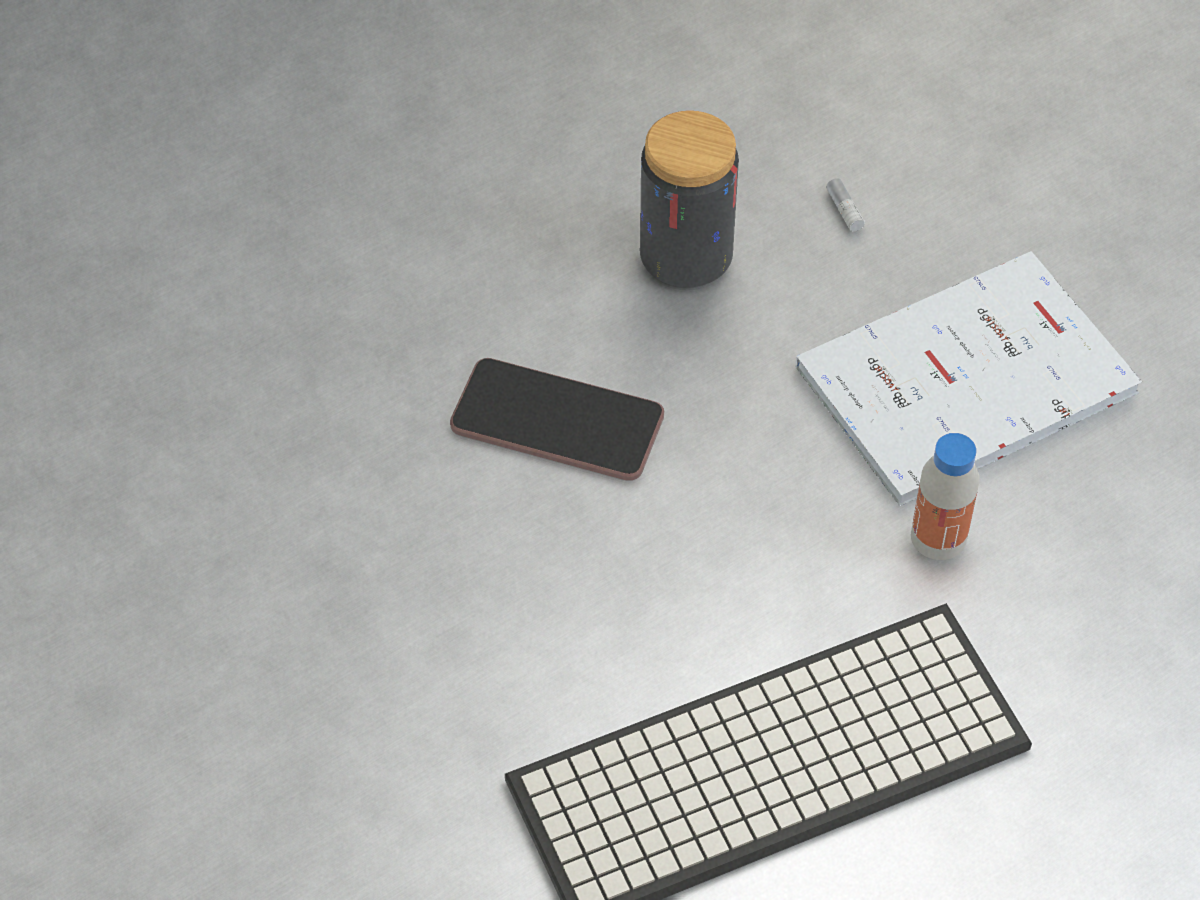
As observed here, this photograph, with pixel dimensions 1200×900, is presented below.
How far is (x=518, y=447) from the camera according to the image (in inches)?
75.83

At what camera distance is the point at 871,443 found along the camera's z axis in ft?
6.287

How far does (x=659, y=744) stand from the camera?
1.760 metres

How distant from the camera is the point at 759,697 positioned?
178.2 cm

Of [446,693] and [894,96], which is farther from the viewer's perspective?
[894,96]

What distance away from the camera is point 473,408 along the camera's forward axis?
1946 millimetres

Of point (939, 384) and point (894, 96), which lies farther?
point (894, 96)

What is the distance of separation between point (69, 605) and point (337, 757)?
0.248 meters

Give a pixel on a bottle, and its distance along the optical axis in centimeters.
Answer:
[946,498], 180.5 centimeters

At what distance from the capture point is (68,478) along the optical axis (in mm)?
1919

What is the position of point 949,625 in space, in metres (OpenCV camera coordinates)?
(0.260, 0.131, 1.821)

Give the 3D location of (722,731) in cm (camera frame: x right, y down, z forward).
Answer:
(8.8, 20.3, 176.6)

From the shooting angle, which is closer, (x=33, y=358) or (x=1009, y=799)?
(x=1009, y=799)

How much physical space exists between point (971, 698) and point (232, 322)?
2.226 ft

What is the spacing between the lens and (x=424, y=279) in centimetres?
203.5

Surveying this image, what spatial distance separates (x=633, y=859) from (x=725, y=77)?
30.46 inches

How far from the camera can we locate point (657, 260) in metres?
2.007

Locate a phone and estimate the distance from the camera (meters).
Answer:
(557, 418), 1.940 meters

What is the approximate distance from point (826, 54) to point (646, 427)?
17.67 inches
